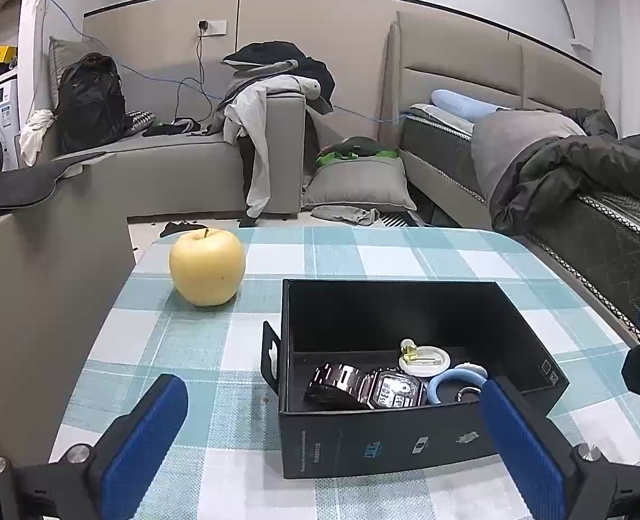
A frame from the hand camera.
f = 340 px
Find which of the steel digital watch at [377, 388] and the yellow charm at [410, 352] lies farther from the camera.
The yellow charm.
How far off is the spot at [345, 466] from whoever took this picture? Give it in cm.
Roughly 17.2 cm.
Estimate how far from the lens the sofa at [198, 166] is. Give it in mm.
Roughly 1226 mm.
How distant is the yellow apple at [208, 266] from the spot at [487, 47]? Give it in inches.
Roughly 85.6 in.
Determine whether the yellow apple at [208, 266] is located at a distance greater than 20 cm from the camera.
Yes.
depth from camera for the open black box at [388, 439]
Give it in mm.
Roughly 160 mm.
